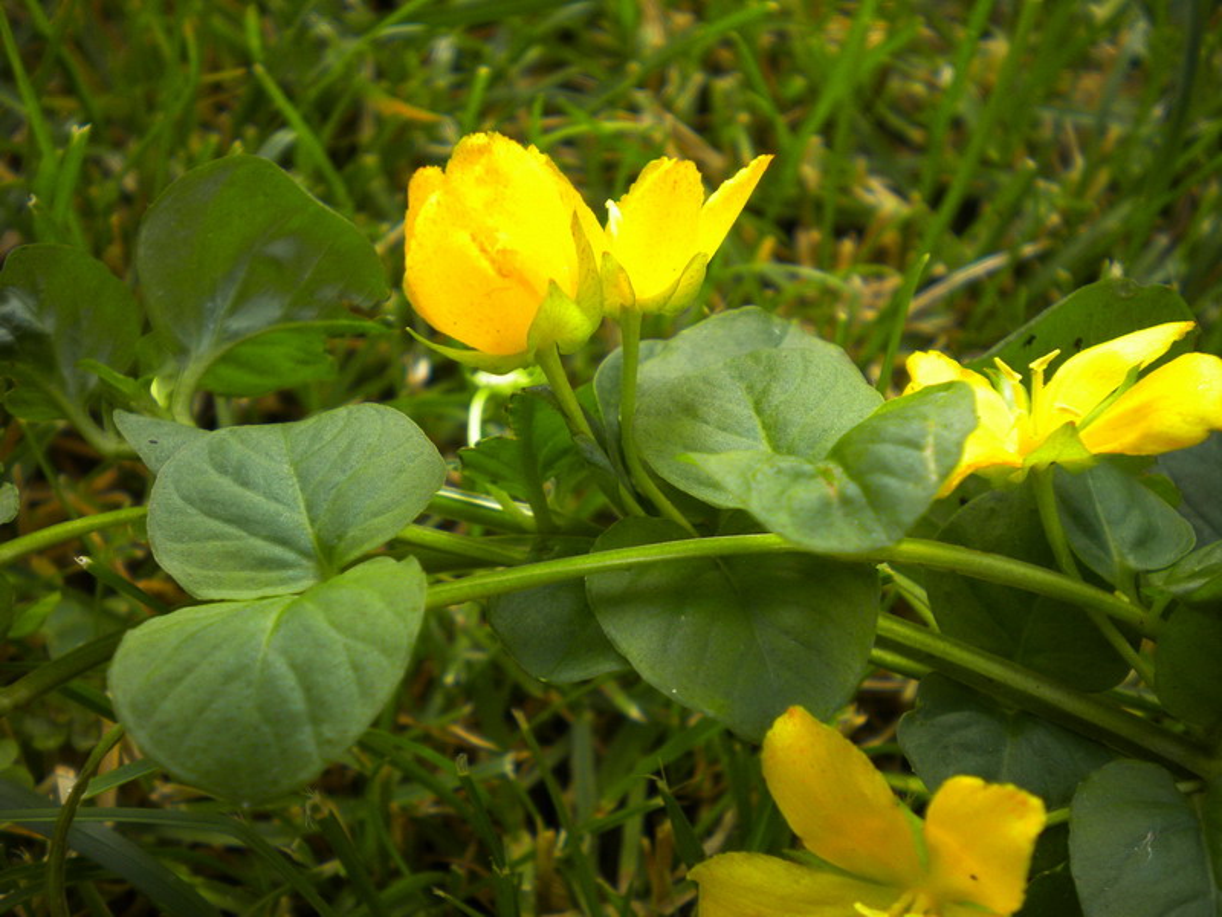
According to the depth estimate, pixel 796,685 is 14.6 centimeters from the camera.
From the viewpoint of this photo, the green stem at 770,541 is 14.9 centimeters away.
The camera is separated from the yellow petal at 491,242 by 14.7 centimeters.
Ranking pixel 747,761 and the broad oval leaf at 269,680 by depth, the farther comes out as pixel 747,761.
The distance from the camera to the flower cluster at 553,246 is 15.0 centimeters.
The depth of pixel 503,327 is 15.1 centimeters.
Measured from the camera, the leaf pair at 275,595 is 14.8 centimeters away.
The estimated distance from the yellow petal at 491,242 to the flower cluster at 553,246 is 0.5 centimeters.
